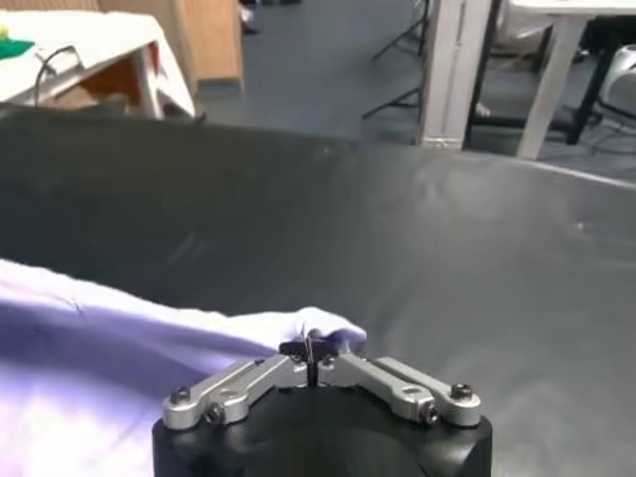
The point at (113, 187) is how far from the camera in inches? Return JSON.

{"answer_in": 19}

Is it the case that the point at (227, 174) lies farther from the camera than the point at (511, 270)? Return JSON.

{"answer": true}

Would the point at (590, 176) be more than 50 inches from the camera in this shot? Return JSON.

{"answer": false}

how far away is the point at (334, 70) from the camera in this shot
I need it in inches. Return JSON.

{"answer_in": 118}

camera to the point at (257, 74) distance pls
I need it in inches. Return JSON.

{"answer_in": 117}

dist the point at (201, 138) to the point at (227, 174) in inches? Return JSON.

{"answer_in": 4}

